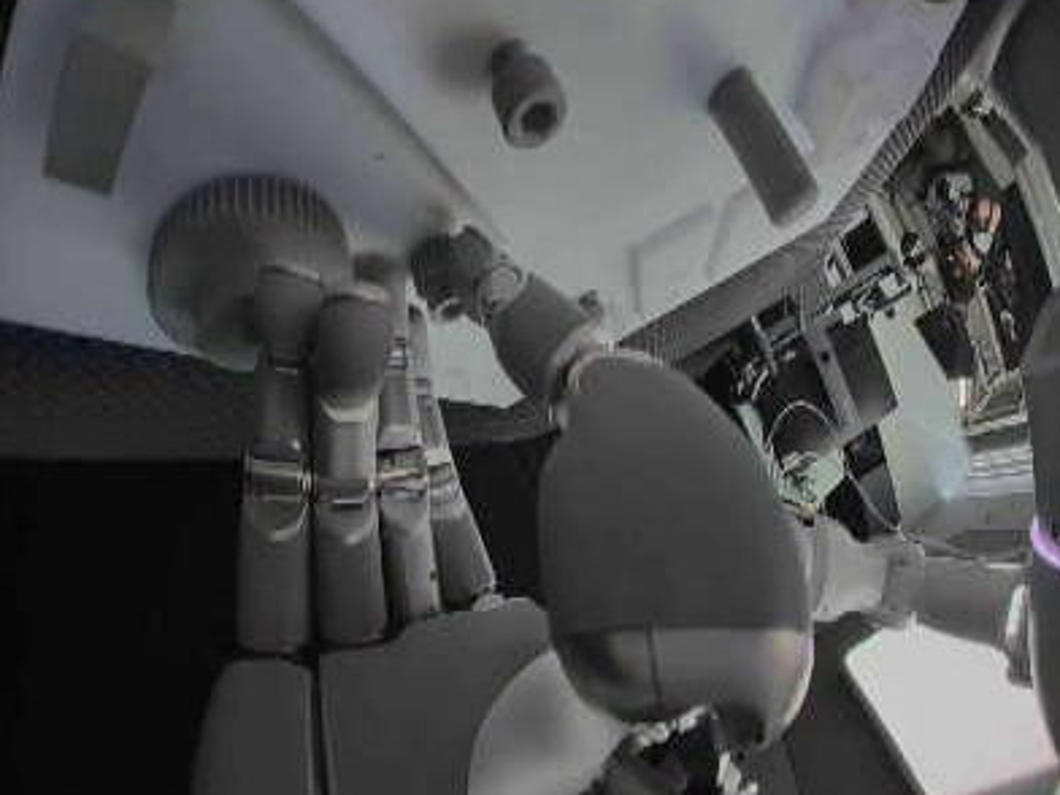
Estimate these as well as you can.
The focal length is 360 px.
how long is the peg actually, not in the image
I'd put the peg at 1.8cm.
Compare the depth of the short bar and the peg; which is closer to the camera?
Should be the peg.
